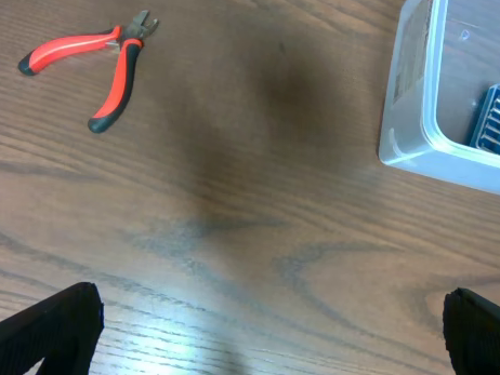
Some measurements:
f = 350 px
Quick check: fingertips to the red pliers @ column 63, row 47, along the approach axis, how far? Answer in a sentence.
The red pliers @ column 63, row 47 lies ahead of the gripper tips, along the gripper axis, by 0.221 m.
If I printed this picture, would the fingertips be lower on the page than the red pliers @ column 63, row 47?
Yes.
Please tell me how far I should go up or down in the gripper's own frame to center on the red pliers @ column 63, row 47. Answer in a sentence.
For the arm to point straight at the red pliers @ column 63, row 47, its up/down shift in the end effector's frame is 0.046 m up.
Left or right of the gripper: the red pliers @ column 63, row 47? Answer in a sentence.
Relative to the end effector, the red pliers @ column 63, row 47 falls on the left.
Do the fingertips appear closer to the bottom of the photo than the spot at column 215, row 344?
No.
